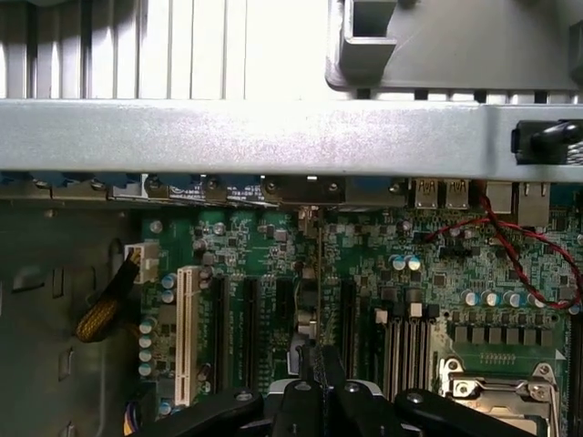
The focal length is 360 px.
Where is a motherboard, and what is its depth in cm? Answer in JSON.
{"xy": [435, 314], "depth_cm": 20.8}
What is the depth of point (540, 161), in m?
0.078
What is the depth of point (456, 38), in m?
0.238
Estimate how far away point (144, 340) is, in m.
0.229
